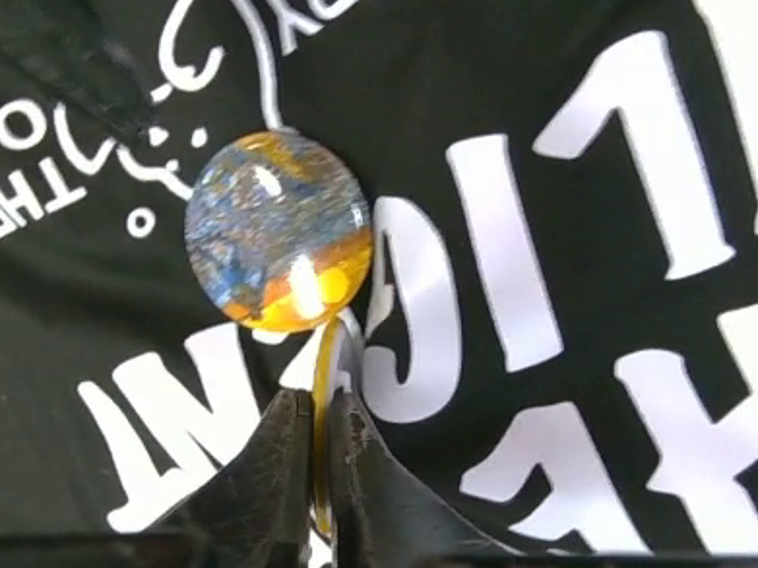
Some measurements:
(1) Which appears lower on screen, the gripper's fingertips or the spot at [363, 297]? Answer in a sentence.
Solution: The gripper's fingertips are lower in the image.
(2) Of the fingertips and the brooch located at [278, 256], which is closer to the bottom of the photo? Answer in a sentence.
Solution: The fingertips are closer to the bottom edge than the brooch located at [278, 256].
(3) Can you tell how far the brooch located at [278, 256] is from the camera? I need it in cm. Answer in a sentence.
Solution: The camera is separated from the brooch located at [278, 256] by 16.3 centimeters.
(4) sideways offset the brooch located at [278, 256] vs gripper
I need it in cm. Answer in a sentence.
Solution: The TCP must translate sideways to align with the brooch located at [278, 256], by 1.0 centimeters left.
